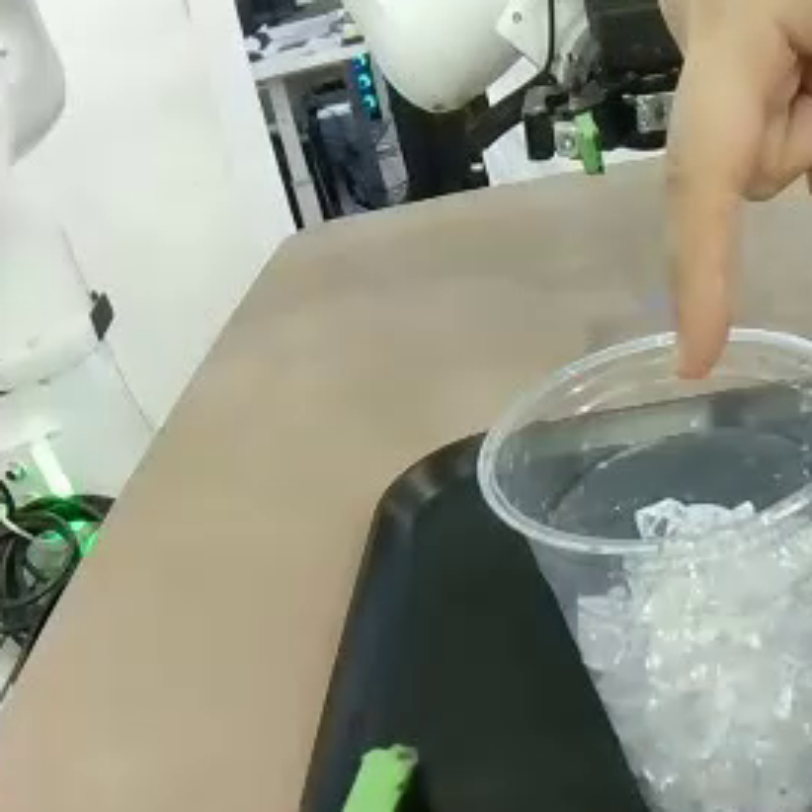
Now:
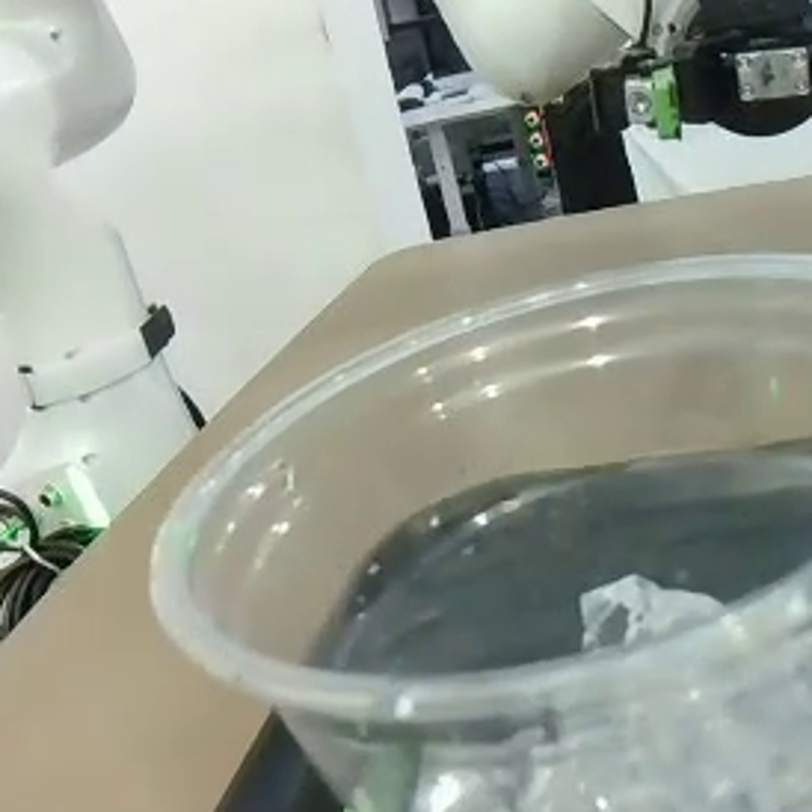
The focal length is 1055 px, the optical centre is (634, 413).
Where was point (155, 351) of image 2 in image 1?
[101, 334]
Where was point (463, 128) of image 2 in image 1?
[301, 79]
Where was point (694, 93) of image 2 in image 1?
[603, 128]
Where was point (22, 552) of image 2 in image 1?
out of view
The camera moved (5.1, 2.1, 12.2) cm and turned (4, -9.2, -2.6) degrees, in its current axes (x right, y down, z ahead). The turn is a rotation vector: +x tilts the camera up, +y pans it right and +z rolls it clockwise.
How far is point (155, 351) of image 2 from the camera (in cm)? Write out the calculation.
Match in image 1: (101, 334)
Lens distortion: too large to triangulate
Depth ~ 70.4 cm
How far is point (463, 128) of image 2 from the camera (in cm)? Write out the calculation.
Match in image 1: (301, 79)
Lens distortion: too large to triangulate
Depth ~ 292.1 cm
